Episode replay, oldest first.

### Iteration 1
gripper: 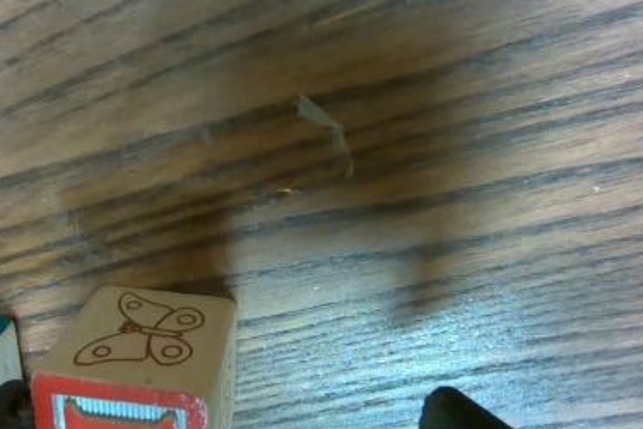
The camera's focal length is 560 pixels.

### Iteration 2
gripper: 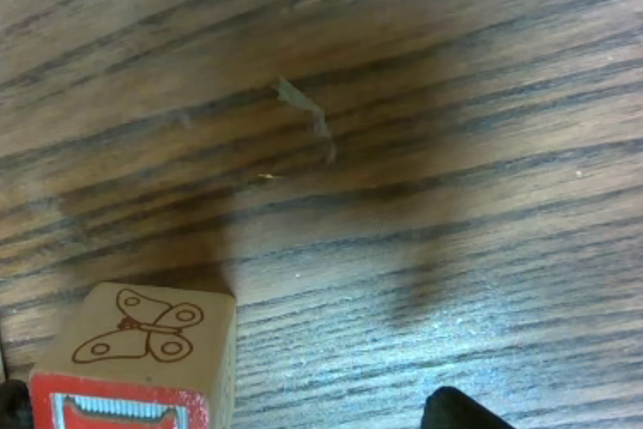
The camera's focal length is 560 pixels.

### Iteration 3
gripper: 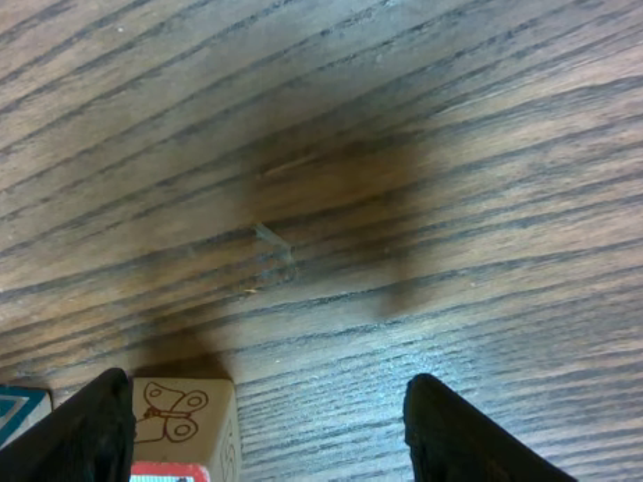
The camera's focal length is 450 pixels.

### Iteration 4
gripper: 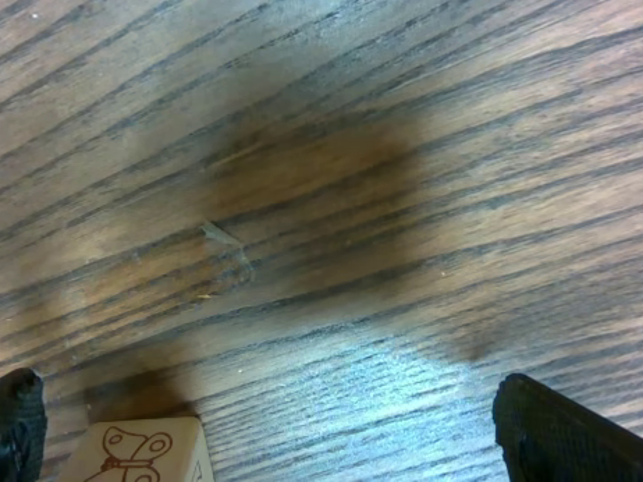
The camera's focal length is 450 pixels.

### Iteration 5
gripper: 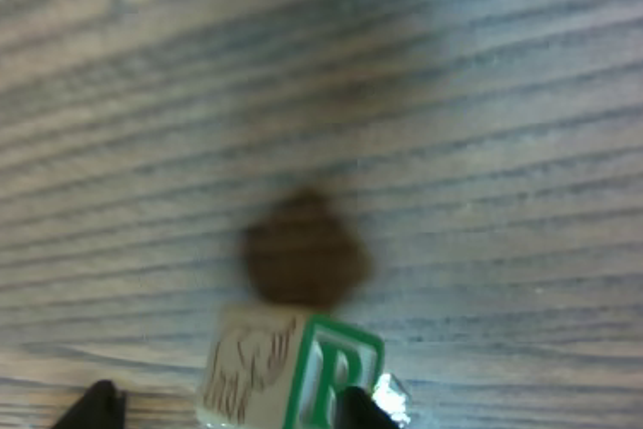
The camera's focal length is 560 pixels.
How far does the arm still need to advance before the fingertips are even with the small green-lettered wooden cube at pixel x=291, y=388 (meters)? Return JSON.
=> {"value_m": 0.022}
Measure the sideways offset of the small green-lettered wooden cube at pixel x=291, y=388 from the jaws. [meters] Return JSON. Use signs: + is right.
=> {"right_m": 0.010}
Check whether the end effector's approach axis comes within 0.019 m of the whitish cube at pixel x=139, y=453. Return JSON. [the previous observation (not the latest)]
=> {"value": false}
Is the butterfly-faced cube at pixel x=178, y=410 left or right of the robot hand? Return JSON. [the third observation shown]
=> {"value": "left"}
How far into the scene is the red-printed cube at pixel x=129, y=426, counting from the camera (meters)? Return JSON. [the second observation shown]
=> {"value_m": 0.086}
